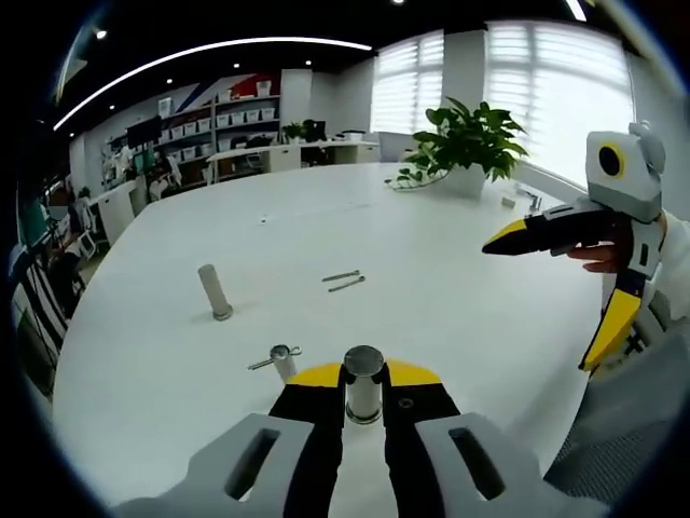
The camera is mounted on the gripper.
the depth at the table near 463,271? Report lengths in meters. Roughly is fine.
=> roughly 0.33 m
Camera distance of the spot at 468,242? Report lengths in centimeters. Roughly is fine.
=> roughly 42 cm
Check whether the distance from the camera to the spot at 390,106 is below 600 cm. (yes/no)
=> yes
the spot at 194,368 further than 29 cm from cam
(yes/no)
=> no
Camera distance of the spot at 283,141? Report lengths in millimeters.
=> roughly 3050 mm
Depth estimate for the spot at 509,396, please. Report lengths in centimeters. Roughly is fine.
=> roughly 16 cm
